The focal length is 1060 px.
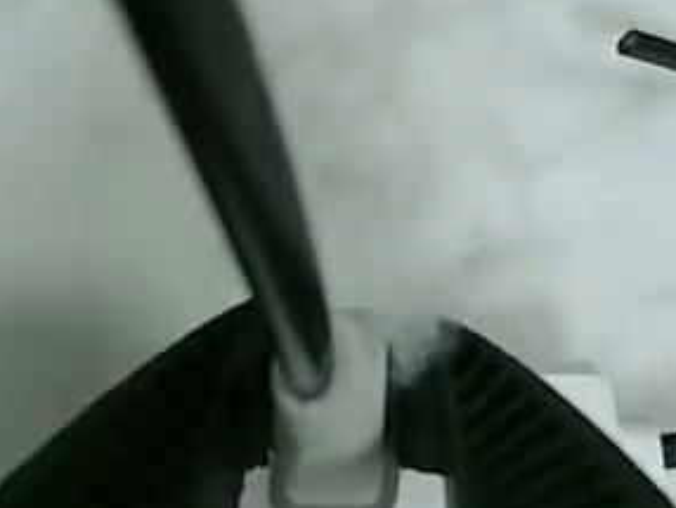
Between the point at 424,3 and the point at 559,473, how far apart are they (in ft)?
0.317

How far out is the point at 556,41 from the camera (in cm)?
17.6

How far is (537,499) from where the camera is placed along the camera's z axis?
3.97 inches

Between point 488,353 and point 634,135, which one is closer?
point 488,353

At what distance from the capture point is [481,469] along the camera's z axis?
106 mm

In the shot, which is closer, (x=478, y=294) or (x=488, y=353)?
(x=488, y=353)

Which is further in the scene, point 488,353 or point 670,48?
point 670,48

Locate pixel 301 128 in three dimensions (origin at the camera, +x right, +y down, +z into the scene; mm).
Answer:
(-6, -20, 172)

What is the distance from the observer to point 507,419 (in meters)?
0.114

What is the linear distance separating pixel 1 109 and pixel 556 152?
0.089 m

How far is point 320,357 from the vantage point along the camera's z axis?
110mm

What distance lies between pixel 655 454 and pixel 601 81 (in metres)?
0.061

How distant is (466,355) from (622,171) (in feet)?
0.200

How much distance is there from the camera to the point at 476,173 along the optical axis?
0.172m

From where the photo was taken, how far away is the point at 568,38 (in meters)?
0.177

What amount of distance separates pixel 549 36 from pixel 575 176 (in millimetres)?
24

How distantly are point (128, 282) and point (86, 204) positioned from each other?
0.046 feet

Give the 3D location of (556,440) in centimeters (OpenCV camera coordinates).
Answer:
(2.2, 1.9, 10.9)

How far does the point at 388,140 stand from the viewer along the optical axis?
0.172 meters

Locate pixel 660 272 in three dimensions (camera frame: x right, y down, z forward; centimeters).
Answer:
(5.2, 0.3, 17.0)

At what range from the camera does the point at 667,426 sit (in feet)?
0.544
